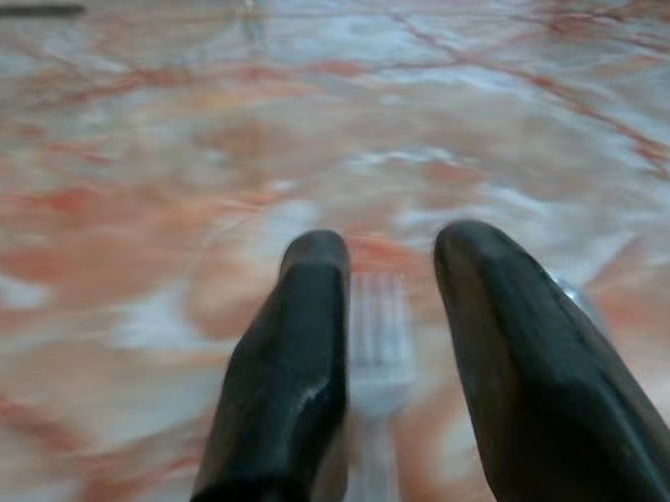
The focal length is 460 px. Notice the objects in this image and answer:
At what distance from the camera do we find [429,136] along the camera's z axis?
0.310 meters

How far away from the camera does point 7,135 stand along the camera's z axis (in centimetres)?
34.6

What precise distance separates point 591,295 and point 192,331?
0.528 feet

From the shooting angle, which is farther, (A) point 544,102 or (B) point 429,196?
(A) point 544,102

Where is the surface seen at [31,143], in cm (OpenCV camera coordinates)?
(-22.3, -7.9, 33.2)

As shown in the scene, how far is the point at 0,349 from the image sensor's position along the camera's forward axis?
0.581 feet

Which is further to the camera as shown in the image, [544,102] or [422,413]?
[544,102]

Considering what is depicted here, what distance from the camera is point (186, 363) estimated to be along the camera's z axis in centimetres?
16.8

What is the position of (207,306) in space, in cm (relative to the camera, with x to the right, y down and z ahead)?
(-5.3, 2.4, 19.1)

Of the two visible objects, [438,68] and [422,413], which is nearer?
[422,413]

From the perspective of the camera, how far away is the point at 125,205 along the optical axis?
25.7 cm

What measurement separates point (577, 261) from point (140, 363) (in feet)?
0.611

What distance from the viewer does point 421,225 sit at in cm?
22.9

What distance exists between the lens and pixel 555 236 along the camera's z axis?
21.8cm

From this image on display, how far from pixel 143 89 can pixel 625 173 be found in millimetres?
386

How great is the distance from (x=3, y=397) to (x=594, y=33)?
590 millimetres

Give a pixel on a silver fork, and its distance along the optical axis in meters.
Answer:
(380,356), 0.166 meters

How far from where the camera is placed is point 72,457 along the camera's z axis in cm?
14.2
